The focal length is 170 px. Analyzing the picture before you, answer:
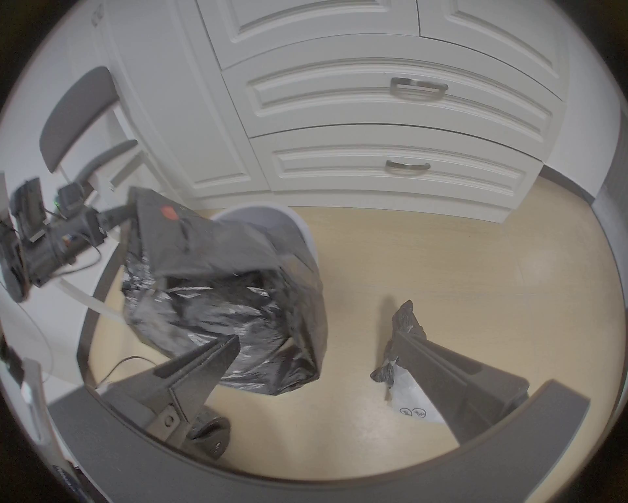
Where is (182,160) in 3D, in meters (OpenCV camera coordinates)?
(-0.472, -0.323, 0.463)

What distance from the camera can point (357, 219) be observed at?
502mm

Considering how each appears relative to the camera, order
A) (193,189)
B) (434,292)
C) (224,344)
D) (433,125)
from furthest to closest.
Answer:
(193,189)
(434,292)
(433,125)
(224,344)

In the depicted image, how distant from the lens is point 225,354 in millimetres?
75

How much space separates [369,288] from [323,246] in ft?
0.56

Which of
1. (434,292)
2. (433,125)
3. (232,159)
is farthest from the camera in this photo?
(232,159)

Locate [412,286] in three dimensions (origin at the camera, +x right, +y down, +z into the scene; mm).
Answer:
(232, 81, 363)

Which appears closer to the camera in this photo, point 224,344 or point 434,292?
point 224,344

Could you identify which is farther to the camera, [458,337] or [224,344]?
[458,337]

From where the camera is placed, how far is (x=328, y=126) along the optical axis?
32.3 cm

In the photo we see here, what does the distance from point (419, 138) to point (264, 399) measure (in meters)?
0.65

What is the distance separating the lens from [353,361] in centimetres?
30.3

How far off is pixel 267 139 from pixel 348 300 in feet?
1.46

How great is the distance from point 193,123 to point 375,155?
1.654ft

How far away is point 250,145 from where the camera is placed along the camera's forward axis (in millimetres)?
396

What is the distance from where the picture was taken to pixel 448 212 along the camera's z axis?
0.43 m

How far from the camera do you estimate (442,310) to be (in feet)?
1.03

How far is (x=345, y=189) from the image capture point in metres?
0.47

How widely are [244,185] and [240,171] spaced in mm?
56

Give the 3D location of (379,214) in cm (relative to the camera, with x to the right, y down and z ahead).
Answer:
(20.1, -11.5, 49.7)

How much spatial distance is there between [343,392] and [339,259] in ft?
1.01

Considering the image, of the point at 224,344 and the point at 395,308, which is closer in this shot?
the point at 224,344

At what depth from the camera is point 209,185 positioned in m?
0.55
